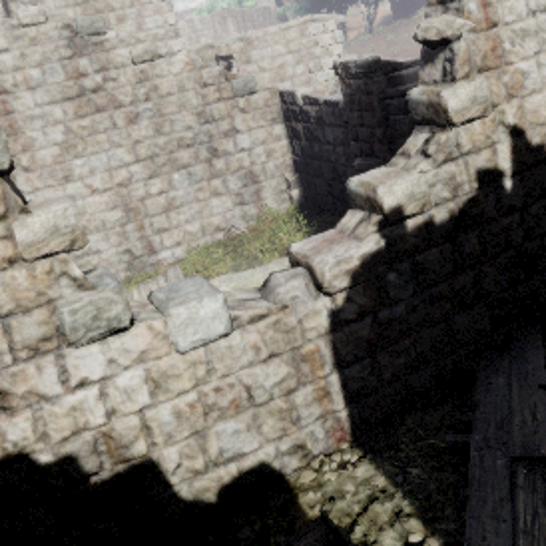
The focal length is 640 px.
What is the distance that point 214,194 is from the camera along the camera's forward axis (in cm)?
1657

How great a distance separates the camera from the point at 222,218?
1682cm

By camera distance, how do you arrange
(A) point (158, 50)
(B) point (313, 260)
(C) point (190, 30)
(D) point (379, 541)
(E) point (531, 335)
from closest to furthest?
(D) point (379, 541)
(B) point (313, 260)
(E) point (531, 335)
(A) point (158, 50)
(C) point (190, 30)

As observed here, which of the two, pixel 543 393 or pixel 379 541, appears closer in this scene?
pixel 379 541

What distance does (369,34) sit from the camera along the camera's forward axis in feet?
175

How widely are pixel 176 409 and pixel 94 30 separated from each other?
10.5 metres

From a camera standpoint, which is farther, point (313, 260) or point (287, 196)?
point (287, 196)

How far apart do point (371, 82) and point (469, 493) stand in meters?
7.75

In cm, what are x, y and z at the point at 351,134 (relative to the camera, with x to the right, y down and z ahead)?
(165, -297, 1341)

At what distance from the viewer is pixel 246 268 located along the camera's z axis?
14.6m

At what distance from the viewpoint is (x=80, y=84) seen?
14460mm

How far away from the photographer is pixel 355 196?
8.19 metres

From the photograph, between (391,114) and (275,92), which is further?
(275,92)

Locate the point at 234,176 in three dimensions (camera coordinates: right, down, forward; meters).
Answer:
(-1.05, -2.60, 16.71)

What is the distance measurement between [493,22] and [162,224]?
10184 mm

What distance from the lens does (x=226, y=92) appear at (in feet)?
52.8

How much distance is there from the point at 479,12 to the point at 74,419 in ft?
21.8

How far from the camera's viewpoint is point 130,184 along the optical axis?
51.0 ft

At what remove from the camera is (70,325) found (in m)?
6.44

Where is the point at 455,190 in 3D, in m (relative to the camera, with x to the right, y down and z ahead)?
(2.25, -1.08, 8.16)

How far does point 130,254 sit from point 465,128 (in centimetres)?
1008

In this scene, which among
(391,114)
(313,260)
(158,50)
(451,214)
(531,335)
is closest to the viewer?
(313,260)

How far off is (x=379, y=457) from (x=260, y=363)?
1.75 metres
